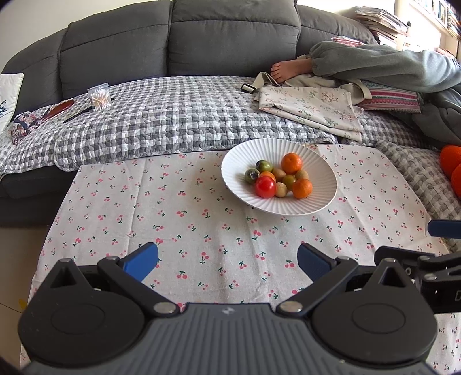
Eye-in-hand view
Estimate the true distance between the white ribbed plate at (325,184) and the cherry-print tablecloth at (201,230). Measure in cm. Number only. 23.8
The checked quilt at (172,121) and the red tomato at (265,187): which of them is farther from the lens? checked quilt
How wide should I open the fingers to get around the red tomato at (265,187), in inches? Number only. 1.6
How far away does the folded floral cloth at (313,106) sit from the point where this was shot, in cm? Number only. 58.5
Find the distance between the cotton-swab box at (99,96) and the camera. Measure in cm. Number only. 53.2
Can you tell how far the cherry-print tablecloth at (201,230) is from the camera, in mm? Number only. 335
